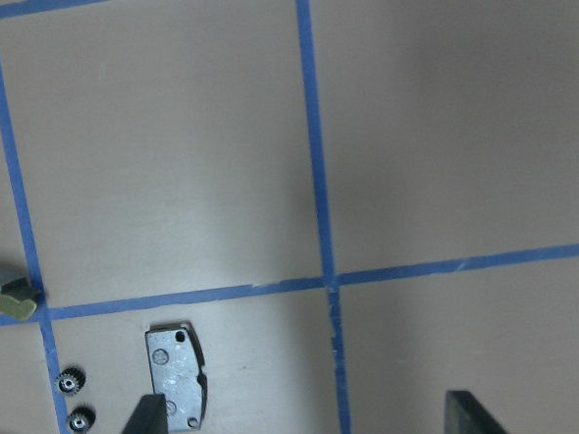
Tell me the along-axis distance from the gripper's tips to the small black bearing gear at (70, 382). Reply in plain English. Ignoring sideways offset, the small black bearing gear at (70, 382) is ahead of the fingertips along the approach axis by 213 millimetres.
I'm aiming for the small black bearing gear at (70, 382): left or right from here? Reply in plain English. For alignment with the small black bearing gear at (70, 382), the direction of travel is left.
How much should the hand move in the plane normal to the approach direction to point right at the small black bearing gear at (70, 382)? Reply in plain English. Aligning the claw with the small black bearing gear at (70, 382) in the gripper's own frame takes 180 millimetres left and 89 millimetres down.
